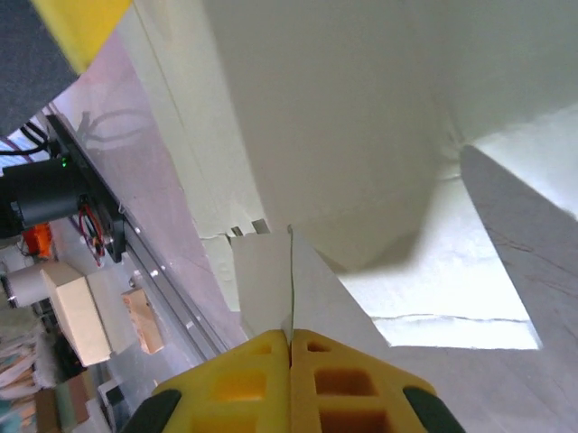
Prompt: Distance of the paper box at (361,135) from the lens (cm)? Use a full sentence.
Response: In camera coordinates, the paper box at (361,135) has a depth of 10.5 cm.

